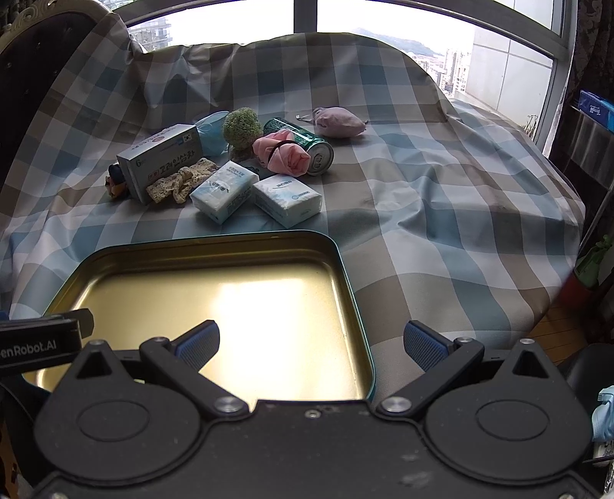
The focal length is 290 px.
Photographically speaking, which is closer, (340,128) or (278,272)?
(278,272)

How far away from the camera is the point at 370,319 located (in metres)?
0.228

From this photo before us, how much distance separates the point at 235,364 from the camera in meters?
0.217

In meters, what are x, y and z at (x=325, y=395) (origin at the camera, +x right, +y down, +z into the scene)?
(0.008, 0.108, 0.197)

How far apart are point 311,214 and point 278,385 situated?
0.653 feet

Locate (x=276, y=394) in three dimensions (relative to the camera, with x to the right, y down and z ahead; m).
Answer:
(-0.029, 0.108, 0.198)

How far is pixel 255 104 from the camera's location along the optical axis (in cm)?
61.9

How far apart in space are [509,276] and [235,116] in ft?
1.442

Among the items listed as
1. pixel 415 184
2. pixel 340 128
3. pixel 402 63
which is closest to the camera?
pixel 415 184

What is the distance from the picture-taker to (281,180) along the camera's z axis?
0.348 metres

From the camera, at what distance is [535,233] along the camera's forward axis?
358 mm

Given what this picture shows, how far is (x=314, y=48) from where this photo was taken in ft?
1.928

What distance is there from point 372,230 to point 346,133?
25.1 cm

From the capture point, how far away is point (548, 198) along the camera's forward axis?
0.394 m

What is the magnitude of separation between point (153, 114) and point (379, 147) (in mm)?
548

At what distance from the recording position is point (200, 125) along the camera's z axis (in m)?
0.421

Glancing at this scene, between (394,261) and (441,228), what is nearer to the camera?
(394,261)
